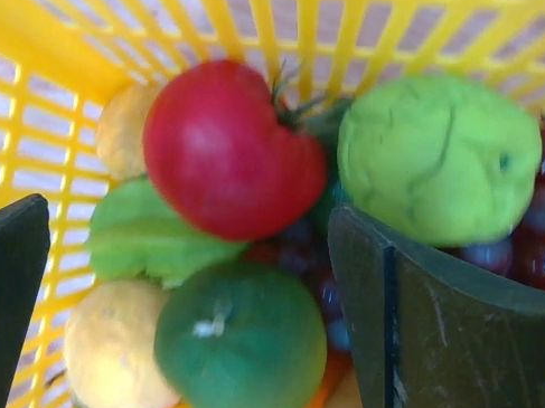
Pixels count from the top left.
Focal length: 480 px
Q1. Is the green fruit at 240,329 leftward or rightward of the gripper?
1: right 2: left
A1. 1

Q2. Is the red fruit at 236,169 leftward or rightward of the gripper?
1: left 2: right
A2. 2

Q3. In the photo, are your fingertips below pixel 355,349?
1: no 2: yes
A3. 1

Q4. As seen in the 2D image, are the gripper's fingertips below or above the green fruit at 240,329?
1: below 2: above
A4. 2

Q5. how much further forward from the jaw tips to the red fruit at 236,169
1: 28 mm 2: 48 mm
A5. 1

